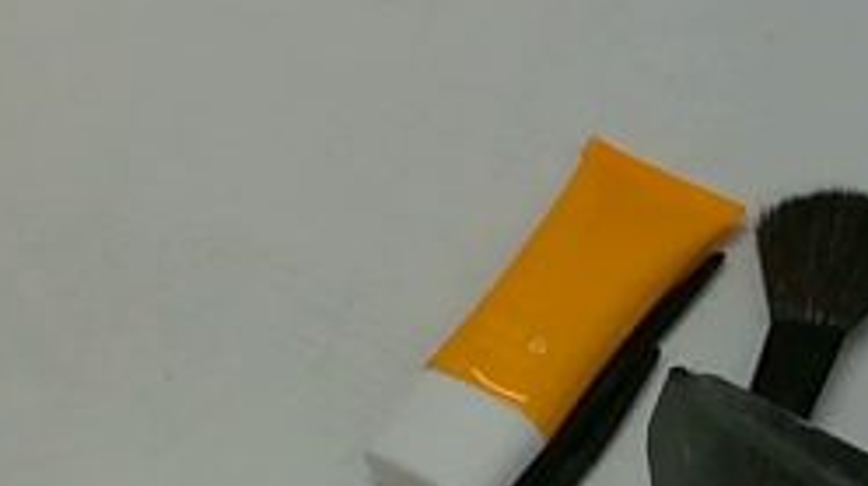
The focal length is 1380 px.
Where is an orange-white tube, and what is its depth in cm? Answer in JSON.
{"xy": [628, 229], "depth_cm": 35.6}
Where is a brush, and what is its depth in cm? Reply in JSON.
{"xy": [838, 249], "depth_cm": 34.0}
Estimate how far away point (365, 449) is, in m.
0.342
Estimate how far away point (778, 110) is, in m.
0.382
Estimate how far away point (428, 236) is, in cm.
37.8
